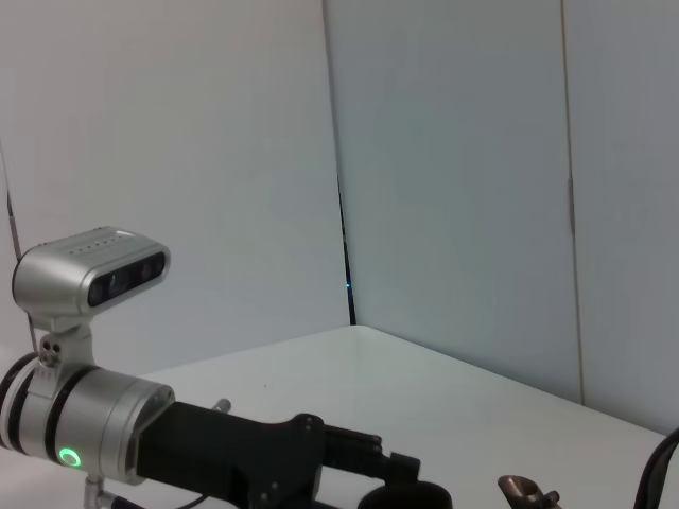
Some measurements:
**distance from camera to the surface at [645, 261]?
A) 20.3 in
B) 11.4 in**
A)

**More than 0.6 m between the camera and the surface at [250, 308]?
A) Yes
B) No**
A)

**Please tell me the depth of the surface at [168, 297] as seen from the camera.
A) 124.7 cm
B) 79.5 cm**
B)

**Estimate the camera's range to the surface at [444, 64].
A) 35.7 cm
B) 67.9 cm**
B)

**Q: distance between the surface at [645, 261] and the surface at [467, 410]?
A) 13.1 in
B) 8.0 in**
B)

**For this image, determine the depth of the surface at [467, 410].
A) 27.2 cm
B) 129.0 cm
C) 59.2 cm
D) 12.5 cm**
C)

